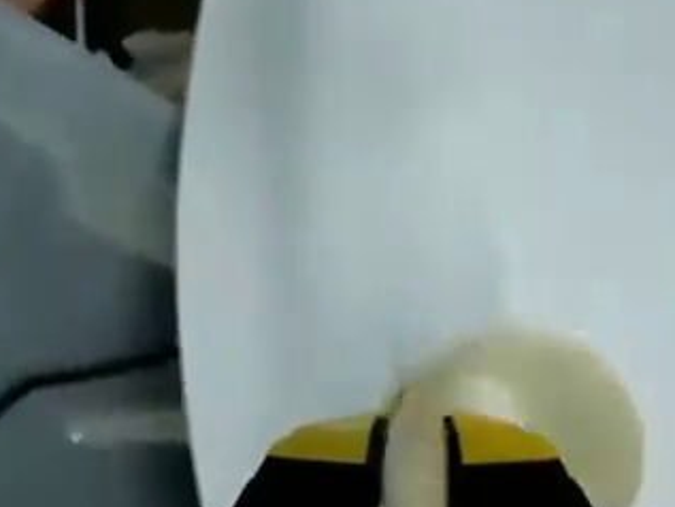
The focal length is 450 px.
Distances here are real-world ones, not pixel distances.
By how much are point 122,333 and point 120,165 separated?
101mm

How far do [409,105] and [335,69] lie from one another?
0.182ft

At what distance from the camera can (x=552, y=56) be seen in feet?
0.829

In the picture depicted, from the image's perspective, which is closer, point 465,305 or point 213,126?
point 465,305

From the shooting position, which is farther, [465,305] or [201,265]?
[201,265]

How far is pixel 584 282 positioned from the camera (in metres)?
0.216

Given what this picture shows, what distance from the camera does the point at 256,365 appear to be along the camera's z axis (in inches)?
9.12

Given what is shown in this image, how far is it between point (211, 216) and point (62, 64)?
130mm

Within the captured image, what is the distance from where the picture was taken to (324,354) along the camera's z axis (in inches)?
8.97

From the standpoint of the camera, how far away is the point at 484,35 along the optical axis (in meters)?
0.263

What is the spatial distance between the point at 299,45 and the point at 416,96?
89 mm

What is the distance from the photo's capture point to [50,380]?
0.202m

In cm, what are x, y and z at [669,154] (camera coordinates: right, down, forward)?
(20.9, -6.1, 22.5)

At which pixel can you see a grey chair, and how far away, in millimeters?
(24, 295), 194 millimeters

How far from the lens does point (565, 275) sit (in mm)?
219

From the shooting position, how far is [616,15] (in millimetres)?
255

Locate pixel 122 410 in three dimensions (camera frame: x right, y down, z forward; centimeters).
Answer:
(-13.3, 9.6, 24.1)

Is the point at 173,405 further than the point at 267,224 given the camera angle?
Yes
